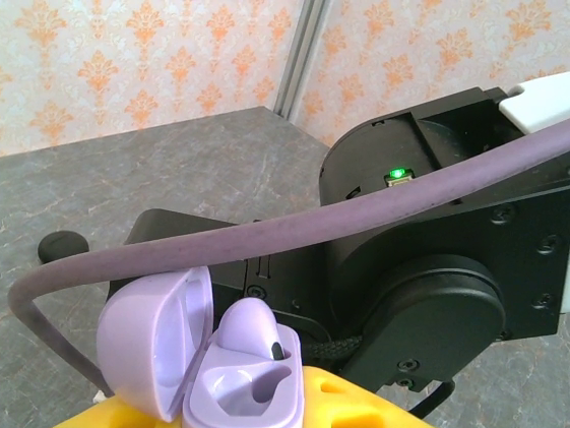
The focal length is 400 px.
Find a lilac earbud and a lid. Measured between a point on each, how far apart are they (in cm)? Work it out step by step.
Lilac earbud: pixel (248, 329), depth ≈ 8.2 cm
Lid: pixel (155, 324), depth ≈ 6.2 cm
Difference in the image plane ≈ 1.6 cm
Depth difference = 8.2 - 6.2 = 2.0 cm
Total distance = sqrt(difference in the image plane^2 + depth difference^2) = sqrt(1.6^2 + 2.0^2) = 2.6 cm
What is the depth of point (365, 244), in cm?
11.3
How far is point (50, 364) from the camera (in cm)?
33.4
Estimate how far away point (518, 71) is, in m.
0.565
